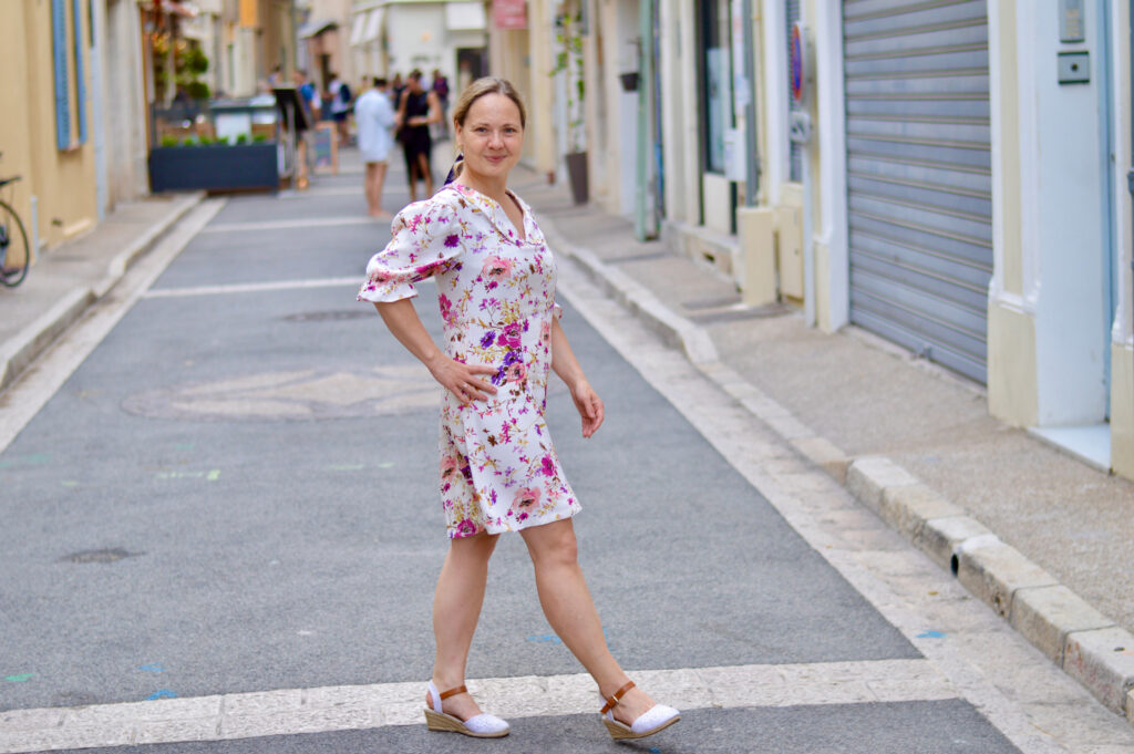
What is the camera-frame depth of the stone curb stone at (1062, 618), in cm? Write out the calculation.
Edge pixels: (1013, 597), (1112, 625)
True size across the line of sight ≈ 30.6 cm
Size in the image = √((1112 − 1013)² + (625 − 597)²) = 103 px
Focal length ≈ 1700 px
Distance = focal length × true size / size in the image = 1700 × 30.6 / 103 = 505.0 cm
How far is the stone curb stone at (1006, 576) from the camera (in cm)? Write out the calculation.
Edge pixels: (955, 555), (1056, 582)
True size across the line of sight ≈ 34.0 cm
Size in the image = √((1056 − 955)² + (582 − 555)²) = 105 px
Distance = focal length × true size / size in the image = 1700 × 34.0 / 105 = 550.5 cm
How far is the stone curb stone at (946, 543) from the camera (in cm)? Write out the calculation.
Edge pixels: (930, 555), (970, 517)
True size across the line of sight ≈ 19.6 cm
Size in the image = √((970 − 930)² + (555 − 517)²) = 55 px
Distance = focal length × true size / size in the image = 1700 × 19.6 / 55 = 605.8 cm
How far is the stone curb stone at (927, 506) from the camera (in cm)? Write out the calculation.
Edge pixels: (880, 513), (964, 513)
True size across the line of sight ≈ 31.7 cm
Size in the image = 964 − 880 = 84 px
Distance = focal length × true size / size in the image = 1700 × 31.7 / 84 = 641.5 cm
